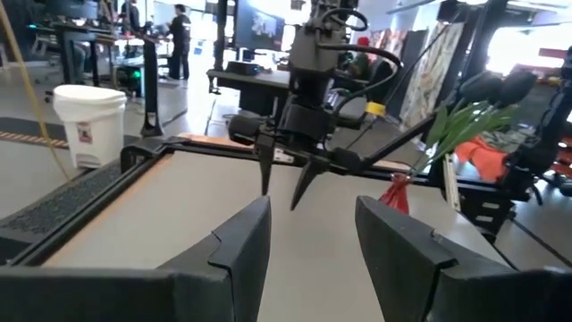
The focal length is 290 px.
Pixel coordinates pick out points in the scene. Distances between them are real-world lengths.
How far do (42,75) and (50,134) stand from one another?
7.436ft

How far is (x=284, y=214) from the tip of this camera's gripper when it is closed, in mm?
445

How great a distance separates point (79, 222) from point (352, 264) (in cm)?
42.0

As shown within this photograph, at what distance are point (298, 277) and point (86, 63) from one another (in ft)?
14.32

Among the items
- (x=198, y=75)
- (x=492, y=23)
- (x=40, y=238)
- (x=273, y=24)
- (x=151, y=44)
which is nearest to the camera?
(x=40, y=238)

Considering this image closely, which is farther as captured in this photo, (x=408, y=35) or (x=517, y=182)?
(x=408, y=35)

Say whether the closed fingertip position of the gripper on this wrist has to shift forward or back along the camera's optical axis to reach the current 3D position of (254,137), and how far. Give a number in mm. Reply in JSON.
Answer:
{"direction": "forward", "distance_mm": 291}

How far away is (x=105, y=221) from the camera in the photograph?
1.505 feet

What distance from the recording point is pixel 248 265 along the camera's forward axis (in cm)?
7.0

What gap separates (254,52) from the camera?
1.33m

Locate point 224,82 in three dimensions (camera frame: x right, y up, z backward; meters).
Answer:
(-0.276, 0.351, -1.254)

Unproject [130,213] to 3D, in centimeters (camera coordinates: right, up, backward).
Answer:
(-26.8, -8.4, -48.7)

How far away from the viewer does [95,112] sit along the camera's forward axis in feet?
6.71

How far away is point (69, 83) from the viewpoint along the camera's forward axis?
348.6cm

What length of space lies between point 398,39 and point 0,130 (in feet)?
16.84

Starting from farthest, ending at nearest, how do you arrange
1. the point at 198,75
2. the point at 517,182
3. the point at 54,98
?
the point at 198,75, the point at 54,98, the point at 517,182

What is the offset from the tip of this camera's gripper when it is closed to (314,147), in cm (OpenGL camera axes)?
(2.5, 4.2, -28.9)

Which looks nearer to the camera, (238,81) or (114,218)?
(114,218)

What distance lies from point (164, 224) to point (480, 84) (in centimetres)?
51.0

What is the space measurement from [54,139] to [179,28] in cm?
261.9

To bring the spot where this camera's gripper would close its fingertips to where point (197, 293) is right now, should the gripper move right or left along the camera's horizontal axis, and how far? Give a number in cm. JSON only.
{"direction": "left", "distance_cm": 2.3}

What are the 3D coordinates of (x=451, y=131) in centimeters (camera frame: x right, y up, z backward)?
(25.2, 4.9, -44.4)

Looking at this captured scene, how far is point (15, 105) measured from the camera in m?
3.24

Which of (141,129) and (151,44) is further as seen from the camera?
(141,129)

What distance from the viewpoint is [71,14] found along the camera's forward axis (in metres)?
3.17

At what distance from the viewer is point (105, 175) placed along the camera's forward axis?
44.49 inches

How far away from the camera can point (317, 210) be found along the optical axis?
57.8cm
